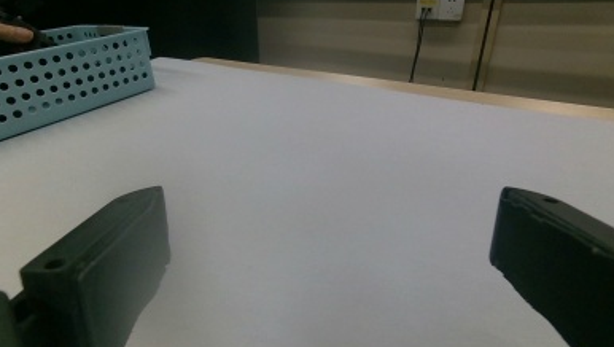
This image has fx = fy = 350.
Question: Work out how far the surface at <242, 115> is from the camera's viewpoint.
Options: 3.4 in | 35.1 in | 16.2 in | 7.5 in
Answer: 16.2 in

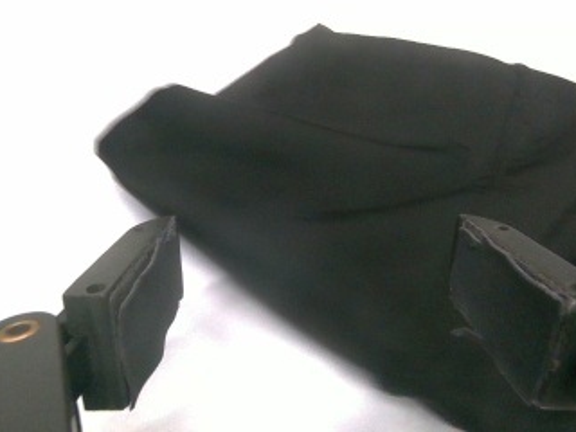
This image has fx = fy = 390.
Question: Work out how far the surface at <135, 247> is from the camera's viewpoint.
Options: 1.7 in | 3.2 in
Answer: 3.2 in

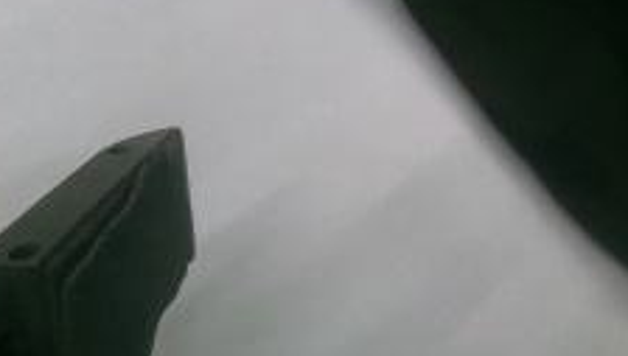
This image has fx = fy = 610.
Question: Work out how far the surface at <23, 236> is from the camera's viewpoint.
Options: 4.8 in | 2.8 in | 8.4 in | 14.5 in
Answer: 2.8 in

